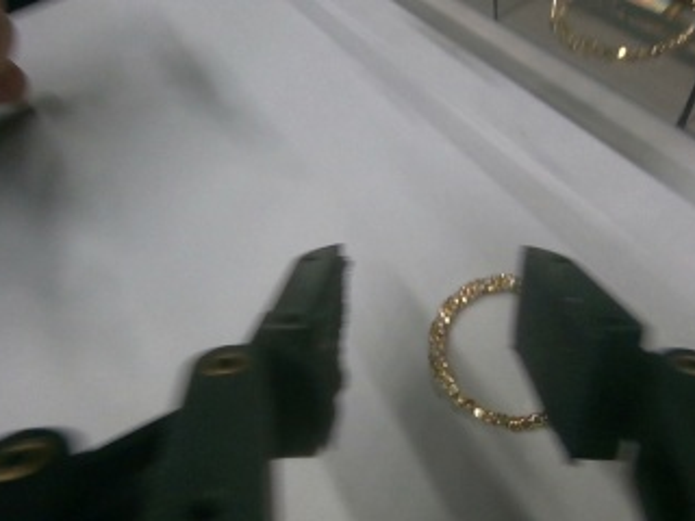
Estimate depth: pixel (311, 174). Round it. 18 cm
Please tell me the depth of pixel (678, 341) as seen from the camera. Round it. 12 cm
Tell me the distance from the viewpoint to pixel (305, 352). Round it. 7 cm
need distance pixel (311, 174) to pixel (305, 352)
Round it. 12 cm
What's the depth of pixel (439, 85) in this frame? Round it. 19 cm
